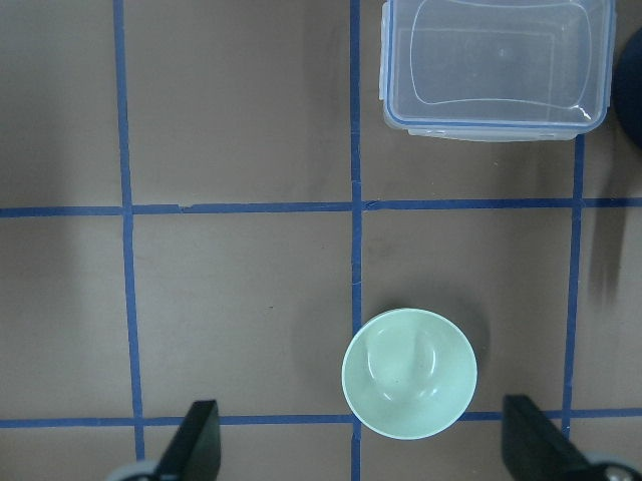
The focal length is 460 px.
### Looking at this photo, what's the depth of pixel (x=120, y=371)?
0.511 m.

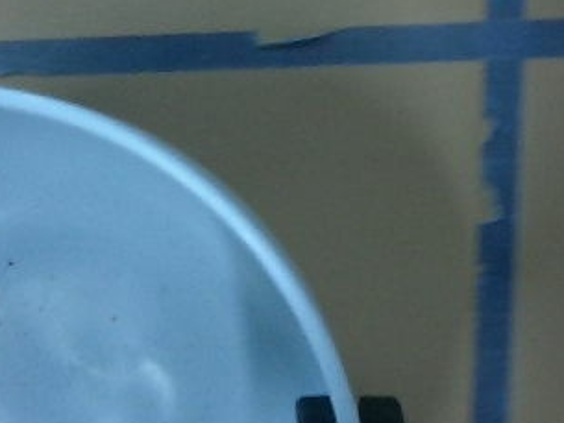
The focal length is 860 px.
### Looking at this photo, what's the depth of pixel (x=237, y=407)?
0.195 m.

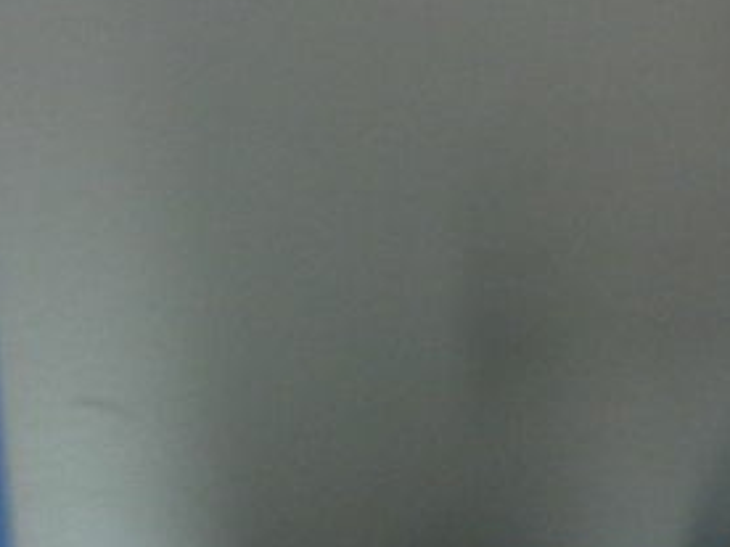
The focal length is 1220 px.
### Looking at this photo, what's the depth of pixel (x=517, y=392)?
0.362 m.

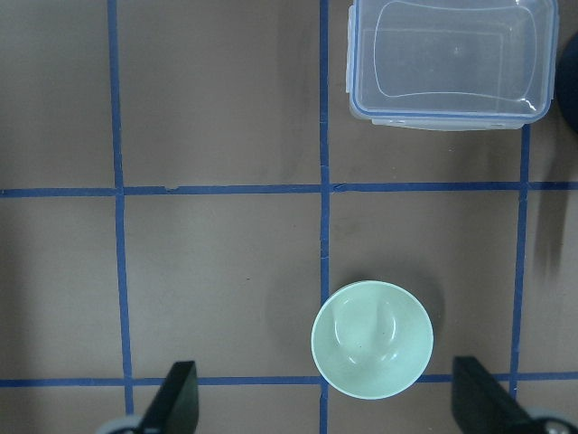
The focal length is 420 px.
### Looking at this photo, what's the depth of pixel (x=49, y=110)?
0.486 m.

